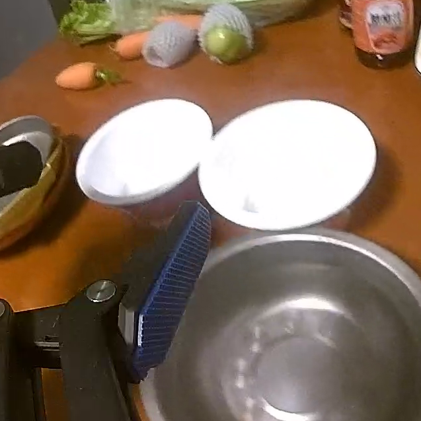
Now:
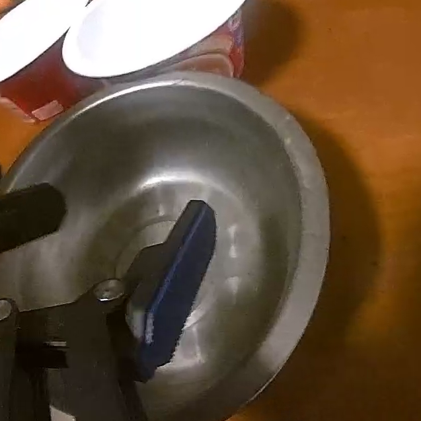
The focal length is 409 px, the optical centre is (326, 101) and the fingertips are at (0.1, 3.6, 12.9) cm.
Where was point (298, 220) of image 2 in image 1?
out of view
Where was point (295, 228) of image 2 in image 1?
out of view
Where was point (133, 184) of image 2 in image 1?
[266, 308]
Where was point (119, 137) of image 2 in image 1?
[261, 274]
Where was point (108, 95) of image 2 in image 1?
[254, 241]
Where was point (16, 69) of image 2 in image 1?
[148, 195]
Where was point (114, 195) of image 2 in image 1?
[246, 315]
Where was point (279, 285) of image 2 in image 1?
[404, 408]
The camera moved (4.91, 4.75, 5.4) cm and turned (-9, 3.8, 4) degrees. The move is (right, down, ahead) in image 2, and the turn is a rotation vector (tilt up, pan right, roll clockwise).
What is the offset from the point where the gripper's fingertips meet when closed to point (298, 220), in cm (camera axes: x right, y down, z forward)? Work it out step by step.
In image 1: out of view, so can't triangulate
Depth by eye: about 12.1 cm
Right of the camera = (x - centre x) * depth / focal length = (298 - 326) * 12.1 / 409 = -0.8 cm
Down from the camera = (y - centre y) * depth / focal length = (220 - 101) * 12.1 / 409 = 3.5 cm
From the fingertips = (right, down, depth) - fingertips = (-0.8, 3.5, 12.1) - (0.1, 3.6, 12.9) = (-0.9, -0.1, -0.8) cm
Would closing now pinch that exact spot? yes
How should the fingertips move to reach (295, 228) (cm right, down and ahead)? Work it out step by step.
In image 1: out of view, so can't triangulate
Depth by eye: about 12.4 cm
Right of the camera: about -1.0 cm
Down from the camera: about 4.0 cm
From the fingertips = (right, down, depth) - fingertips = (-1.0, 4.0, 12.4) - (0.1, 3.6, 12.9) = (-1.1, 0.4, -0.5) cm
Would closing now pinch that exact spot? yes
